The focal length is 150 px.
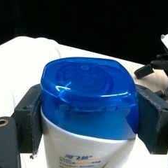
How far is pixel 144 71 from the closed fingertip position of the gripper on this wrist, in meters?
0.298

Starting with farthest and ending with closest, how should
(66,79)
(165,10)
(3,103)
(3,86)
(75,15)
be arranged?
(75,15)
(165,10)
(3,86)
(3,103)
(66,79)

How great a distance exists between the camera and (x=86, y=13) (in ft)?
3.267

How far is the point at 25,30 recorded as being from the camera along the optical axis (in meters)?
1.303

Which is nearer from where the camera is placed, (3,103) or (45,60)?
(3,103)

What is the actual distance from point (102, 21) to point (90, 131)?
1.004 metres

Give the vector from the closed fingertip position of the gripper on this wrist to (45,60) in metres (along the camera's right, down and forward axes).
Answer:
(-0.104, -0.070, 0.286)

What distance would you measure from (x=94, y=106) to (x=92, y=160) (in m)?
0.032

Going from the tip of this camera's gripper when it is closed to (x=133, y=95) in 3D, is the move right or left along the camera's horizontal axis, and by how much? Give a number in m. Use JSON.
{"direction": "right", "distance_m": 0.023}

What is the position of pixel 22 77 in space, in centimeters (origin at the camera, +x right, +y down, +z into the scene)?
(-13.7, -1.5, 33.2)

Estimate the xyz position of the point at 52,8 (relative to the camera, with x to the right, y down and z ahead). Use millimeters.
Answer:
(-226, -545, 1084)

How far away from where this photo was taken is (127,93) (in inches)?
2.91

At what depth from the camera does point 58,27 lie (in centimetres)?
114.0

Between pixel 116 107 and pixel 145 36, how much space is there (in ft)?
3.172

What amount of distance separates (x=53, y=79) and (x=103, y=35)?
1010mm

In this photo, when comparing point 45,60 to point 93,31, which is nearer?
point 45,60

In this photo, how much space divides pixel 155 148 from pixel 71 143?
4.2 centimetres

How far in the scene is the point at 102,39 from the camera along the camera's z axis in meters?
1.039

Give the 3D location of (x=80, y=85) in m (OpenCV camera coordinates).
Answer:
(-0.002, 0.001, 0.074)

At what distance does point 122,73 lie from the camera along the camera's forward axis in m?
0.085

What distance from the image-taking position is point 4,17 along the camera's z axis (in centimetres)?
124.6

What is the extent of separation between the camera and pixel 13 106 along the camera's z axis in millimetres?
264

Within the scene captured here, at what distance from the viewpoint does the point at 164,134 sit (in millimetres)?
75

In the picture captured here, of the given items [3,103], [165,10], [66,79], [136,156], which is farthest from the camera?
[165,10]

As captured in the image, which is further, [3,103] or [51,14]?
[51,14]

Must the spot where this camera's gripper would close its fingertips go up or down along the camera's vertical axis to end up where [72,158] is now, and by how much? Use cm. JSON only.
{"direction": "down", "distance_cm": 3.2}

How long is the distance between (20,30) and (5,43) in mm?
945
